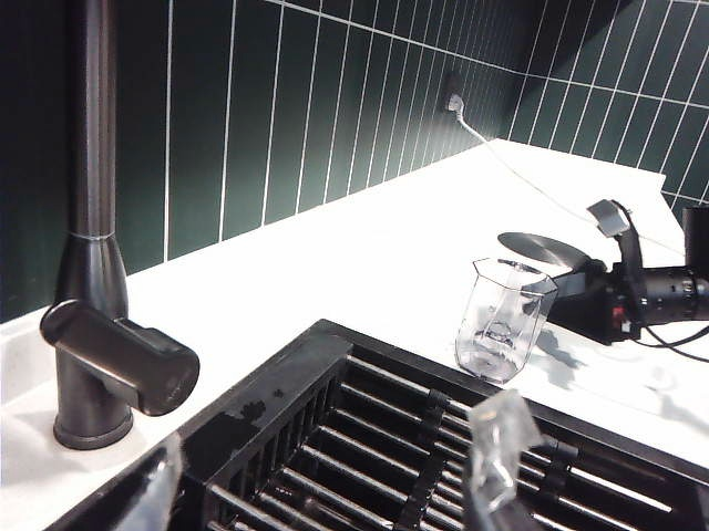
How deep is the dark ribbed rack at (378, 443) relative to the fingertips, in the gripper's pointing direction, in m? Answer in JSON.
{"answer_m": 0.271}

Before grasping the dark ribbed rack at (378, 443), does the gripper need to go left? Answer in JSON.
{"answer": false}

